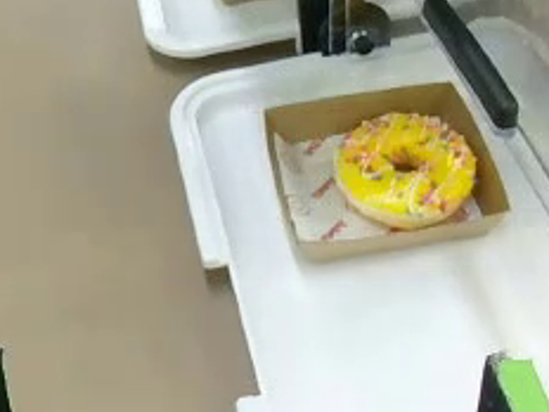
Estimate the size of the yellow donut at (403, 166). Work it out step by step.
Real span ≈ 9.3 cm
Opposite edges: (337, 171), (474, 171)
Apparent span = 474 - 337 = 137 px
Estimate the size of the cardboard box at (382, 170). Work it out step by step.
Real span ≈ 14.9 cm
Opposite edges: (278, 187), (491, 153)
Apparent span = √((491 - 278)² + (187 - 153)²) = 216 px
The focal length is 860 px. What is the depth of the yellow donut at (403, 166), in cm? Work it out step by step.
Depth = focal length × real span / apparent span = 860 × 9.3 / 137 = 58.4 cm
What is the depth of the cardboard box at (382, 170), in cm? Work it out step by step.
Depth = focal length × real span / apparent span = 860 × 14.9 / 216 = 59.3 cm
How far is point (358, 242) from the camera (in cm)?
52.5
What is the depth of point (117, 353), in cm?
52.9
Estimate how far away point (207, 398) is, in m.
0.50
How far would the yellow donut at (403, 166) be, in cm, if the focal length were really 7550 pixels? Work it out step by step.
Depth = focal length × real span / apparent span = 7550 × 9.3 / 137 = 512.5 cm
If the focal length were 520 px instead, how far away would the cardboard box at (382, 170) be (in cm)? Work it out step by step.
Depth = focal length × real span / apparent span = 520 × 14.9 / 216 = 35.9 cm
